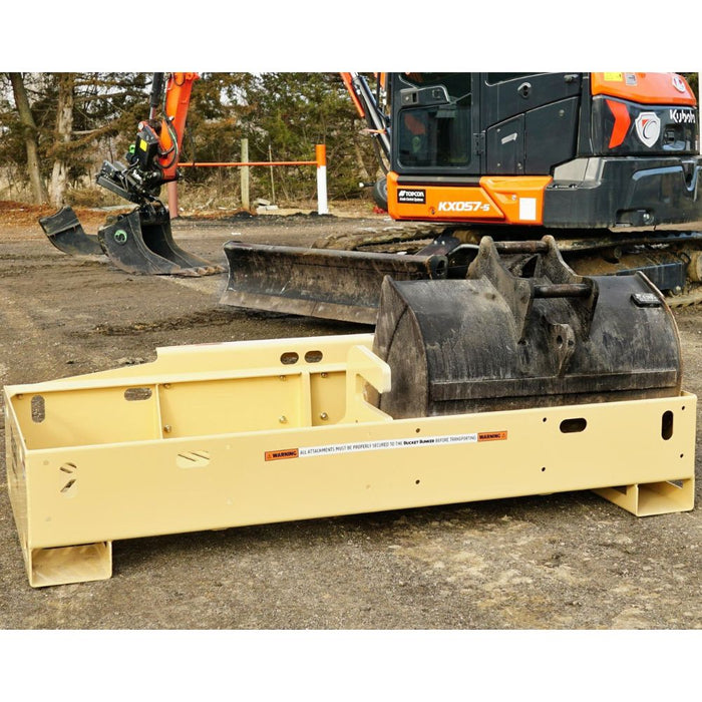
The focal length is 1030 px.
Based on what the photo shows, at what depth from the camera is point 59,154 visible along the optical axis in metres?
21.0

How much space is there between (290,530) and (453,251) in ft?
15.5

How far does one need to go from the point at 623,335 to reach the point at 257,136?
19009 mm

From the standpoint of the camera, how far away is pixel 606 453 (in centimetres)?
439

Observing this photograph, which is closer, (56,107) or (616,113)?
(616,113)

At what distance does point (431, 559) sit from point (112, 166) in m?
9.39

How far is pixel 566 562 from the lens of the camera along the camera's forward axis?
13.0 ft

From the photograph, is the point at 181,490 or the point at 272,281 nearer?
the point at 181,490

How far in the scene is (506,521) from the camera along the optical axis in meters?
4.41

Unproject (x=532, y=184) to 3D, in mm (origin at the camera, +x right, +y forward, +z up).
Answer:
(1429, 8117, 1318)

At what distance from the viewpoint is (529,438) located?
14.0ft

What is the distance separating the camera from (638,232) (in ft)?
30.3

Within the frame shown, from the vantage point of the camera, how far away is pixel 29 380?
7152mm

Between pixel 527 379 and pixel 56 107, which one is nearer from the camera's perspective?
pixel 527 379

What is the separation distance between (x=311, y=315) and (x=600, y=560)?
16.2 ft

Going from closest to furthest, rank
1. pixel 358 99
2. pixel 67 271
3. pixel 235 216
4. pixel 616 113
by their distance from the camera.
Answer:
1. pixel 616 113
2. pixel 358 99
3. pixel 67 271
4. pixel 235 216

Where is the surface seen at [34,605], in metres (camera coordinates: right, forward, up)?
(-1.13, 3.68, -0.91)

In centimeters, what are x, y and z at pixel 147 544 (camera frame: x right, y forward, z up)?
(-84, 423, -79)

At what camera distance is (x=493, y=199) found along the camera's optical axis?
8.27 meters

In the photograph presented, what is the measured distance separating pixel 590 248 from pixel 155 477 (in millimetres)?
5665

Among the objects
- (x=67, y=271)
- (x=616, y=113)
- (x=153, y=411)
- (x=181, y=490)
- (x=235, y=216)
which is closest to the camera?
(x=181, y=490)

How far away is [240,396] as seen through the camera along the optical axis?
509cm

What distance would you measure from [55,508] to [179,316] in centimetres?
580
